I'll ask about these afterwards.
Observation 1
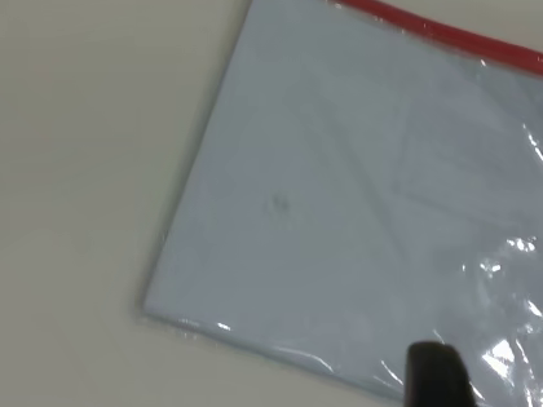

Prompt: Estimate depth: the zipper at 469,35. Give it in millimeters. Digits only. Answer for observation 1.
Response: 451

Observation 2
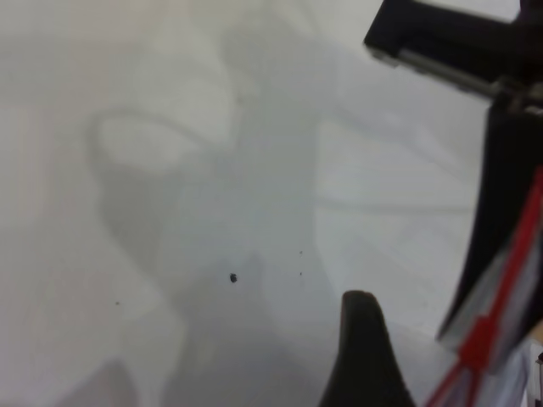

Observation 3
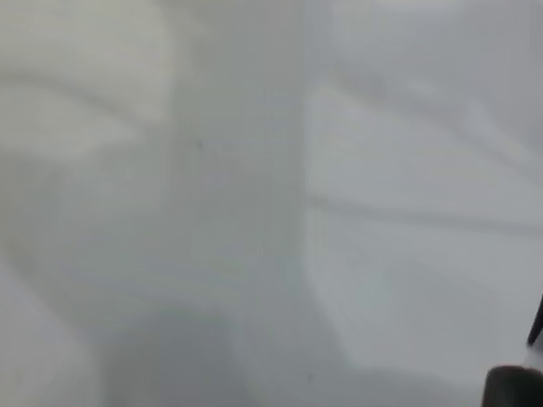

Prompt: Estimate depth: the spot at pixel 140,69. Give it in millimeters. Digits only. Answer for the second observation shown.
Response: 245

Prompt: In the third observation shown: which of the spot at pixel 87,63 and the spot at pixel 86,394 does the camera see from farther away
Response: spot at pixel 87,63

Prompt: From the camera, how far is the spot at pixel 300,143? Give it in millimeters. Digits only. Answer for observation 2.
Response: 287

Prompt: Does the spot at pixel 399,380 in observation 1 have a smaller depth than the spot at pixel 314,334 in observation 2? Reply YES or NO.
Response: NO

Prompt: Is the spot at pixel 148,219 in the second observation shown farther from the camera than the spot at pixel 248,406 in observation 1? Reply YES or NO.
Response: NO

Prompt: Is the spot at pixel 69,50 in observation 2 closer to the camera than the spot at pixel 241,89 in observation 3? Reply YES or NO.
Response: YES

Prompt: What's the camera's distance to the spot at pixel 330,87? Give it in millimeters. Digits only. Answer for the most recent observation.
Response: 318

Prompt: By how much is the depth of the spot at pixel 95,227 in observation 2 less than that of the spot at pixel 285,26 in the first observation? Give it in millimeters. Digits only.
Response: 228

